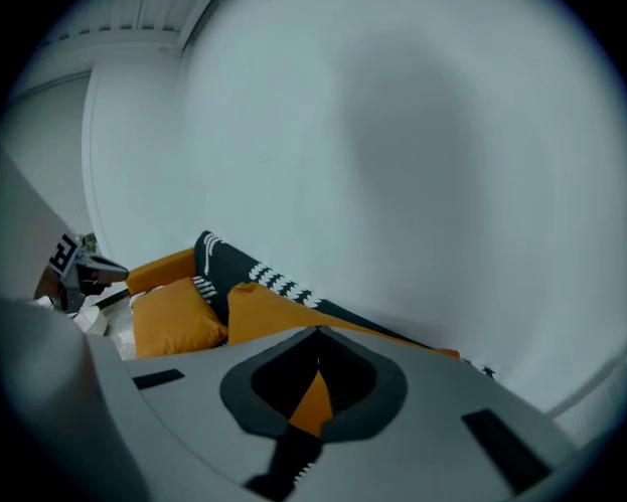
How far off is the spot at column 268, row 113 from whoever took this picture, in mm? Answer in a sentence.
The spot at column 268, row 113 is at a depth of 324mm.
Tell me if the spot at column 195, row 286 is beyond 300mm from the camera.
yes
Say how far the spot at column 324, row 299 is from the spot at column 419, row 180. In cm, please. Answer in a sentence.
The actual distance between the spot at column 324, row 299 and the spot at column 419, row 180 is close to 34.5cm.
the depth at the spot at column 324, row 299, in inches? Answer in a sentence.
In this image, the depth of the spot at column 324, row 299 is roughly 15.8in.
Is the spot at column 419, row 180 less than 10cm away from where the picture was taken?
no
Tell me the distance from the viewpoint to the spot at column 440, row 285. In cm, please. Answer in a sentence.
The range from the camera to the spot at column 440, row 285 is 21.5cm.
